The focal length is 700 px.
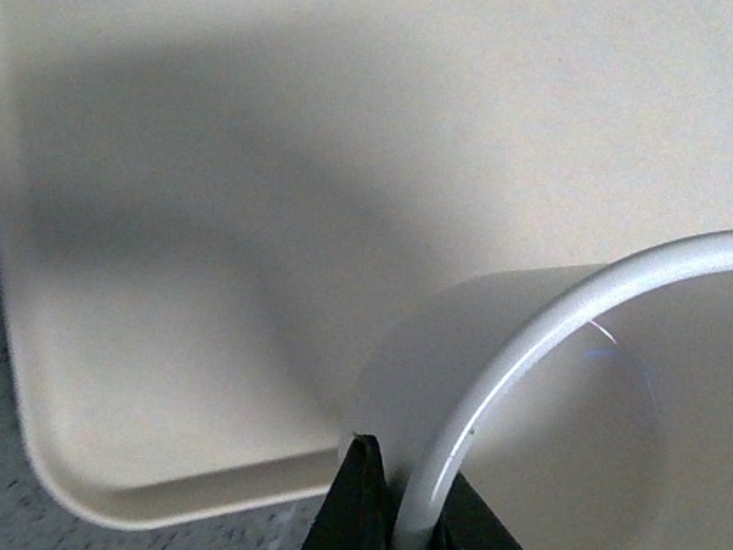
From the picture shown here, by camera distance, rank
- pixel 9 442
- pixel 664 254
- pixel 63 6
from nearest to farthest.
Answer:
pixel 664 254, pixel 9 442, pixel 63 6

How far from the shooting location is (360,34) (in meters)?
0.223

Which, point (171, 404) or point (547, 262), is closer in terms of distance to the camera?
point (171, 404)

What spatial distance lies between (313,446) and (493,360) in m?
0.134

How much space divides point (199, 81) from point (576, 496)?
15.6 cm

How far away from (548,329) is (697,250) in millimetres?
19

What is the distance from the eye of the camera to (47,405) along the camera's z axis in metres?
0.188

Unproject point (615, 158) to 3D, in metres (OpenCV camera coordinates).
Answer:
(0.080, -0.038, 0.232)

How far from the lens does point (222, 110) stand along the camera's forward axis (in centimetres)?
21.1

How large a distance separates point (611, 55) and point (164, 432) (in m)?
0.187

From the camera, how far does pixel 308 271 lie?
0.208 meters

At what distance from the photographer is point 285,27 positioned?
21.8 centimetres

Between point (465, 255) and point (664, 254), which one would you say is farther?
point (465, 255)

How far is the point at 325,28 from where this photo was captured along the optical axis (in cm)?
22.1

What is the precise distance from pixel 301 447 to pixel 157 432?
4.1 centimetres

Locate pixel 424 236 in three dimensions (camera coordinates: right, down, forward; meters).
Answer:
(0.018, -0.011, 0.216)

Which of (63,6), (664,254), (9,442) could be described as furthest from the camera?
(63,6)

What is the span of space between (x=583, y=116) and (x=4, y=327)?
19.0cm

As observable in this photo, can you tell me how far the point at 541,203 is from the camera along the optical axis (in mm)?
224

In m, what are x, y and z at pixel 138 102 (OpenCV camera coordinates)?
(-0.068, -0.051, 0.206)

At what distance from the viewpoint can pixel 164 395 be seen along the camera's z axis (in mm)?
194

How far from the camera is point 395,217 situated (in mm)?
215
